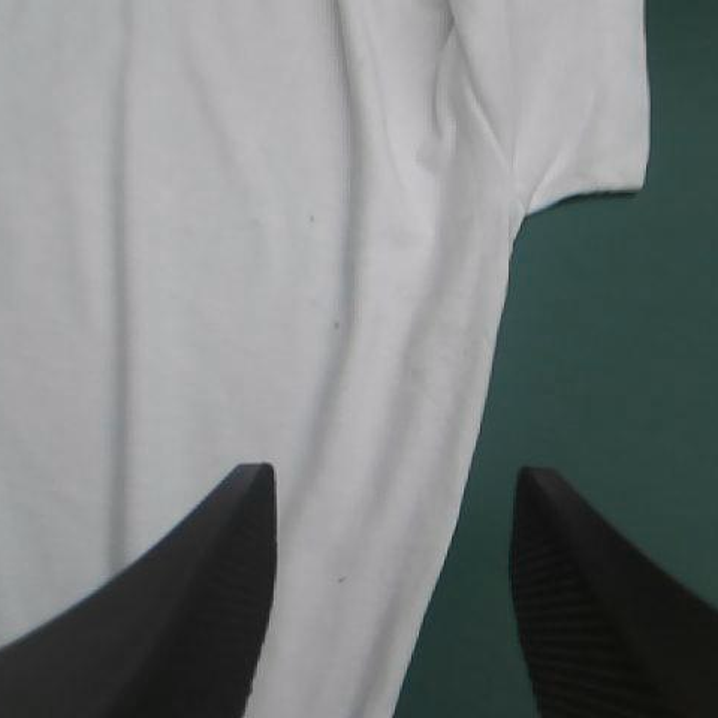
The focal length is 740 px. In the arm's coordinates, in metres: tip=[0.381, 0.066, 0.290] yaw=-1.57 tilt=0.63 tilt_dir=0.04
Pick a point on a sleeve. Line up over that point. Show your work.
Sleeve: at (555, 66)
Going straight down, the gripper lands at: (399, 524)
Offset right in the image ~ 0.078 m
Offset up in the image ~ 0.227 m
Image right, in the arm's axes = (cos(yaw), sin(yaw)) = (cos(-1.57), sin(-1.57)) = (0.001, -1.000)
Image up, in the arm's axes = (-sin(yaw), cos(yaw)) = (1.000, 0.001)
Move = offset right * image right + offset up * image up = 0.078 * (0.001, -1.000) + 0.227 * (1.000, 0.001) = (0.227, -0.078) m
New position = tip + move = (0.381, 0.066) + (0.227, -0.078) = (0.608, -0.012) m
Length of the move = sqrt(0.227**2 + (-0.078)**2) = 0.240 m
Lined up before the move (within 0.02 m)? 0.240 >= 0.02, so no
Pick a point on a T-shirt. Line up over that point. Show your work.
T-shirt: at (213, 228)
Going straight down, the gripper lands at: (399, 524)
Offset right in the image ~ -0.090 m
Offset up in the image ~ 0.135 m
Image right, in the arm's axes = (cos(yaw), sin(yaw)) = (cos(-1.57), sin(-1.57)) = (0.001, -1.000)
Image up, in the arm's axes = (-sin(yaw), cos(yaw)) = (1.000, 0.001)
Move = offset right * image right + offset up * image up = -0.090 * (0.001, -1.000) + 0.135 * (1.000, 0.001) = (0.135, 0.090) m
New position = tip + move = (0.381, 0.066) + (0.135, 0.090) = (0.516, 0.156) m
Length of the move = sqrt(0.135**2 + 0.090**2) = 0.162 m
Lined up before the move (within 0.02 m)? 0.162 >= 0.02, so no
